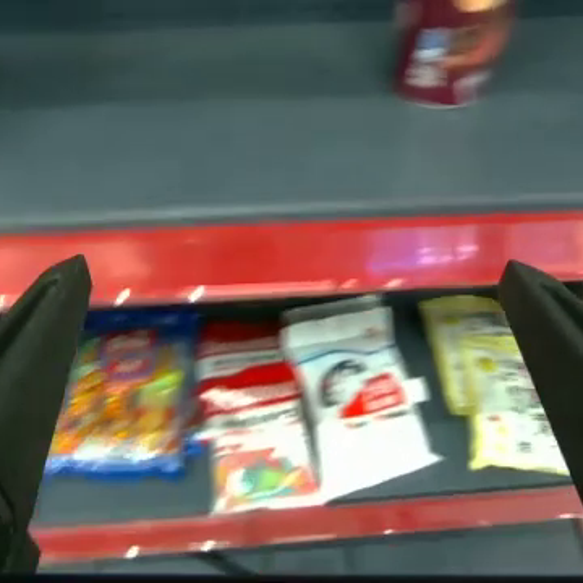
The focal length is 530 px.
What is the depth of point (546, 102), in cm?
37.8
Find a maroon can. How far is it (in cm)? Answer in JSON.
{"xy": [455, 31], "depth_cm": 33.8}
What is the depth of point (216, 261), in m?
0.295
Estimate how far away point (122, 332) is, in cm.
71.1
